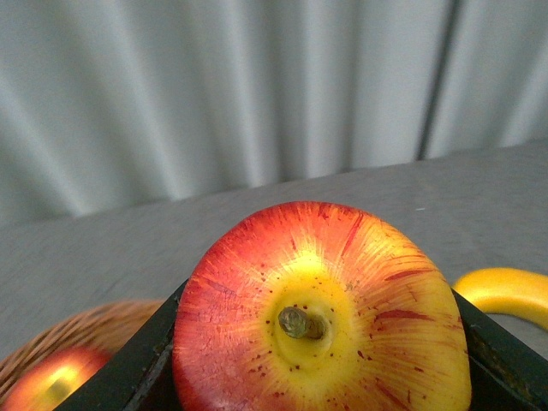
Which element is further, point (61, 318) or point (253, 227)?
point (61, 318)

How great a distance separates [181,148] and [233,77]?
0.364 feet

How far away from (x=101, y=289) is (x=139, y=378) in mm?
345

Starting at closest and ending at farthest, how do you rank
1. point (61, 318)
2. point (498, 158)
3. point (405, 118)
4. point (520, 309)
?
point (520, 309), point (61, 318), point (405, 118), point (498, 158)

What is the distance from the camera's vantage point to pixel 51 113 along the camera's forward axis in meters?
0.377

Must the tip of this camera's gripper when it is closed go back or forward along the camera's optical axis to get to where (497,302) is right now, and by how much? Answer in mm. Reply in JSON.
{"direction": "forward", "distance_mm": 193}

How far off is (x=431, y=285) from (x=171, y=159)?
1.334 feet

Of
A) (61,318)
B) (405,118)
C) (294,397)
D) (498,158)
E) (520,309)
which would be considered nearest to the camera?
(294,397)

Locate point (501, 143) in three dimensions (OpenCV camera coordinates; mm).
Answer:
(343, -101, 509)

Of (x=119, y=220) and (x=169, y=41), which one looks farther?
(x=119, y=220)

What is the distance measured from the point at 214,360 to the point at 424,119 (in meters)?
0.462

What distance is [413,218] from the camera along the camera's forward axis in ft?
1.335

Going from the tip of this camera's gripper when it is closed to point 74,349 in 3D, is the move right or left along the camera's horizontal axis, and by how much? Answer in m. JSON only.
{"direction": "left", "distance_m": 0.141}

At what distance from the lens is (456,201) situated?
0.424 meters

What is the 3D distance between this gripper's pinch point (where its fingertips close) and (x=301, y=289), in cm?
3.3

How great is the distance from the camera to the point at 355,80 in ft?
1.420

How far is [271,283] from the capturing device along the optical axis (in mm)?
69

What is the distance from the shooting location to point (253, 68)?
1.219 feet

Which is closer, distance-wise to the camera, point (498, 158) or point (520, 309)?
point (520, 309)

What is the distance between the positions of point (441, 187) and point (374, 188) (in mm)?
86

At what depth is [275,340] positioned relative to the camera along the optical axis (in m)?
0.065

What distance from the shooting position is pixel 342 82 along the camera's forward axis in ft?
1.346

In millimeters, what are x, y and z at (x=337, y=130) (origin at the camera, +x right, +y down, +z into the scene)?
(84, -105, 447)

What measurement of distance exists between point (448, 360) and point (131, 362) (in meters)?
0.059

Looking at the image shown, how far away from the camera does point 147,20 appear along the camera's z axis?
32.8 centimetres

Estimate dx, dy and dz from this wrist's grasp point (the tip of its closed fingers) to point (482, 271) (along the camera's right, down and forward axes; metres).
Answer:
(0.181, 0.034, 0.206)

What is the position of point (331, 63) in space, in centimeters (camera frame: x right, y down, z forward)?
(6.6, -16.5, 38.3)
